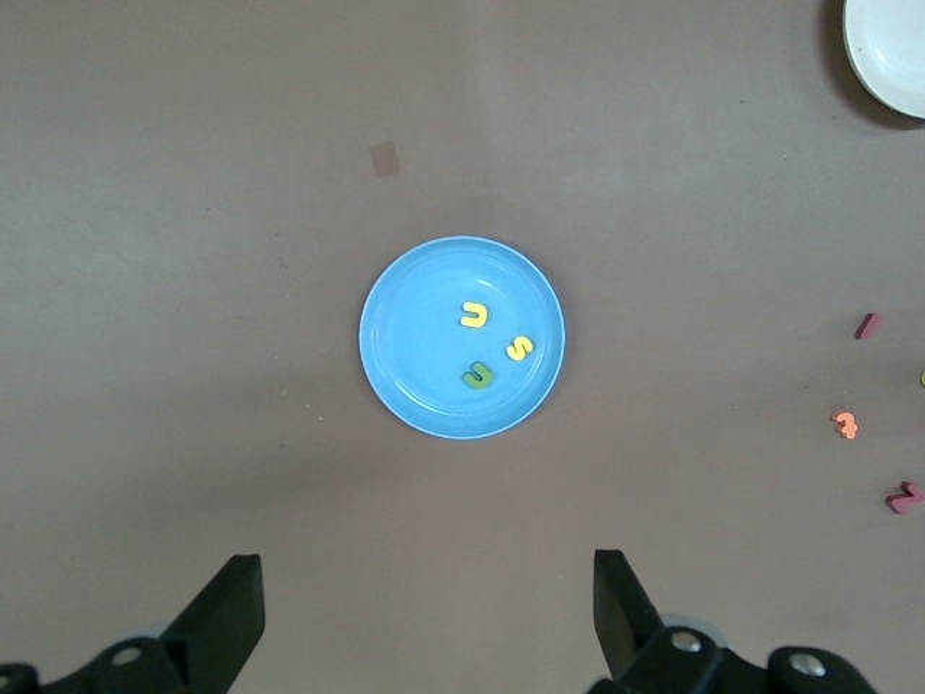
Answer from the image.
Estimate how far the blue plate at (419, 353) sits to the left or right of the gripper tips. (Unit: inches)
1.5 to the left
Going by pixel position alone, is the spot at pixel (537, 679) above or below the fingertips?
below
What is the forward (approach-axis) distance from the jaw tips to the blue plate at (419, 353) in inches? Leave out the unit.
15.7
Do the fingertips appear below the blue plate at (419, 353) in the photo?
yes
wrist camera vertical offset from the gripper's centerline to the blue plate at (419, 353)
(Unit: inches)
1.1 up
